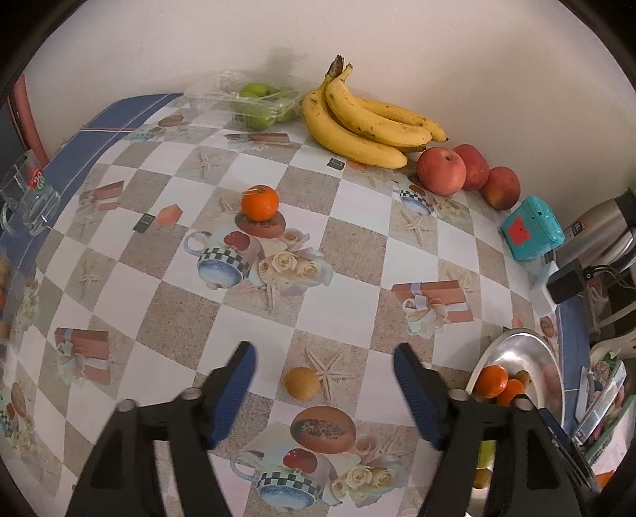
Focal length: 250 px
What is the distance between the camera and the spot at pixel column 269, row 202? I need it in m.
0.22 m.
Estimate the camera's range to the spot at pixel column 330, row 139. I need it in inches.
11 in.
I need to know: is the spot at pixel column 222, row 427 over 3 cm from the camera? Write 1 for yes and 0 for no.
1
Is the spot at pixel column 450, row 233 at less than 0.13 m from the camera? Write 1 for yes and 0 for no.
0
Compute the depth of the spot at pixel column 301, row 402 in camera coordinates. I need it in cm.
18 cm.
